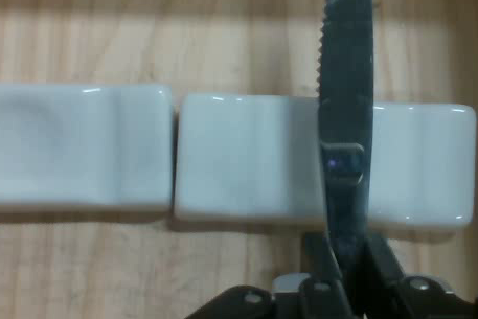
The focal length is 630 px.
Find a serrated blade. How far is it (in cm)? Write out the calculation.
Pixel: (346, 49)
Endpoints: (319, 85), (372, 87)
Apparent span = √((372 - 319)² + (87 - 85)²) = 53 px
Actual span ≈ 1.4 cm
Depth = focal length × actual span / apparent span = 630 × 1.4 / 53 = 16.6 cm
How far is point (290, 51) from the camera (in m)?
0.26
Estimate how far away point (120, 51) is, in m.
0.26
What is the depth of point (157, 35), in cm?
25.8
